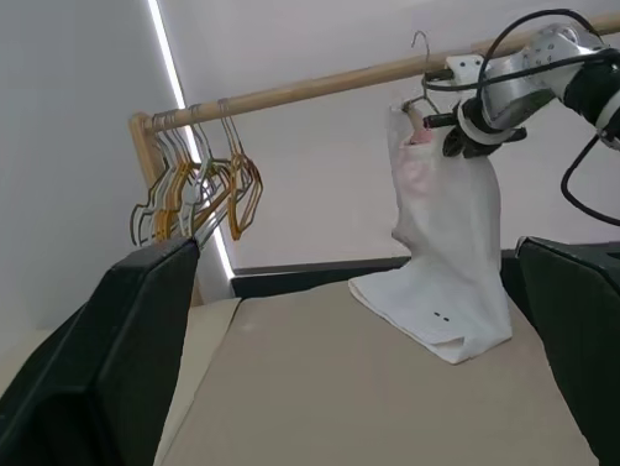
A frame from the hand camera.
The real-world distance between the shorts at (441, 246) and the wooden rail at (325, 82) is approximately 30 cm.
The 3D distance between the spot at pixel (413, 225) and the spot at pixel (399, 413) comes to 32 cm.
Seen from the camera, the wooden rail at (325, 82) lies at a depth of 74 cm.
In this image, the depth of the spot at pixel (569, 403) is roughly 9 cm.
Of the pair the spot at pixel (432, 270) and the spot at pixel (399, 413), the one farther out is the spot at pixel (432, 270).
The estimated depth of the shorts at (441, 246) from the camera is 66 cm.
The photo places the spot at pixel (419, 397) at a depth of 47 cm.
